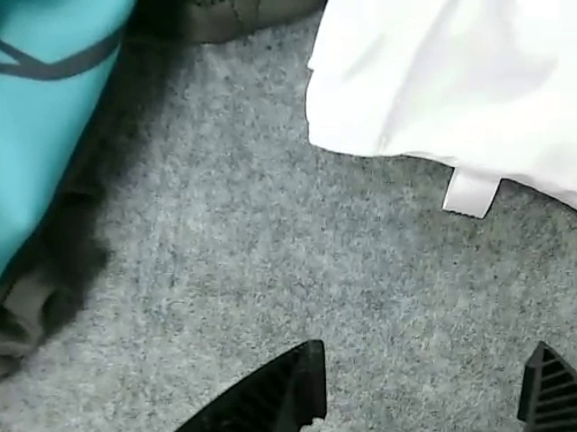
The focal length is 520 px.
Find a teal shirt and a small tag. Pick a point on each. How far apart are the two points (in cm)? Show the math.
Teal shirt: at (47, 105), depth ≈ 13.3 cm
Small tag: at (470, 192), depth ≈ 17.1 cm
Gap in the image plane ≈ 11.8 cm
Depth gap = 17.1 − 13.3 = 3.8 cm
Total distance = √(gap in the image plane² + depth gap²) = √(11.8² + 3.8²) = 12.4 cm
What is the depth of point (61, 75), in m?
0.13
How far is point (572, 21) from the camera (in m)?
0.15
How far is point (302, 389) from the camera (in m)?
0.12
